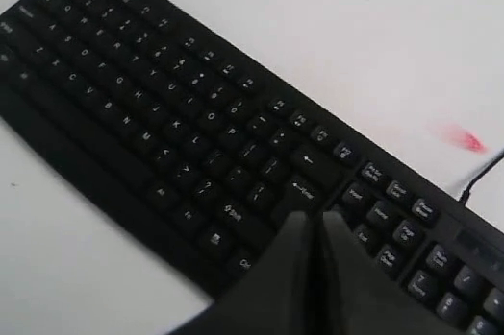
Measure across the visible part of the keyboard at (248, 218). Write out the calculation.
Real size ≈ 13.9 cm
Endpoints: (201, 287), (324, 110)
Size in the image = √((324 - 201)² + (287 - 110)²) = 216 px
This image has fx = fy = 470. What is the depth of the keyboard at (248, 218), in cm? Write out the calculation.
Distance = focal length · real size / size in the image = 470 · 13.9 / 216 = 30.2 cm
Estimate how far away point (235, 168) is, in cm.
31.0
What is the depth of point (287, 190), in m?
0.302
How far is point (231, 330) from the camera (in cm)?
6.4
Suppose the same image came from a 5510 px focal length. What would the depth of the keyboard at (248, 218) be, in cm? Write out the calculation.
Distance = focal length · real size / size in the image = 5510 · 13.9 / 216 = 354.6 cm
